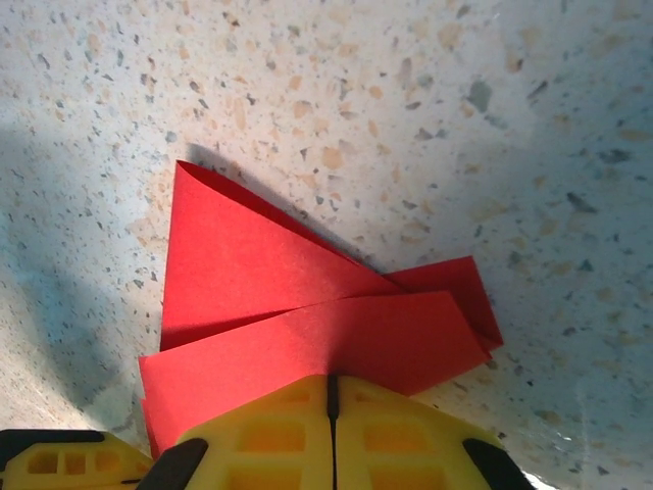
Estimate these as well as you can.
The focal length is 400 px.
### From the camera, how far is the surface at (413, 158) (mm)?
Looks like 66 millimeters.

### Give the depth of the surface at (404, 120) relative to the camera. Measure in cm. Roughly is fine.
It's 6 centimeters away.

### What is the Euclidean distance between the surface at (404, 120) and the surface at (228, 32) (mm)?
Around 38 millimeters.

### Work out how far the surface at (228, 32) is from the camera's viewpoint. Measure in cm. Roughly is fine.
Somewhere near 7 centimeters.

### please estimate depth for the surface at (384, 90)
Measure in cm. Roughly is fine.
6 centimeters or so.

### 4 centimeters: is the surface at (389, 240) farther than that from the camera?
yes

